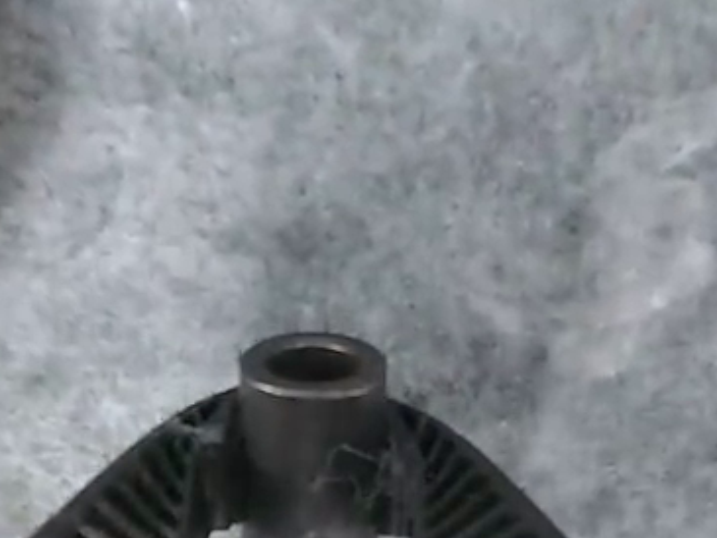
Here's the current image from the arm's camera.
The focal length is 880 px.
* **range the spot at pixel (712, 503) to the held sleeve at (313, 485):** 2.5in.
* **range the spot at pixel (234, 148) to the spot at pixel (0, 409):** 2.1in.
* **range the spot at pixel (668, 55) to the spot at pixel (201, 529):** 3.4in.
